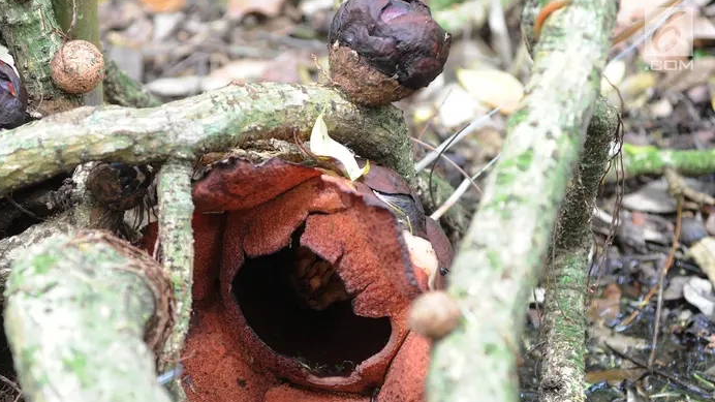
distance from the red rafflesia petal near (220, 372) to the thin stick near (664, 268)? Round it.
about 0.8 m
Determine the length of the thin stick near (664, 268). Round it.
about 0.2 m
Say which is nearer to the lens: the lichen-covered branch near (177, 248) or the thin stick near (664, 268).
the lichen-covered branch
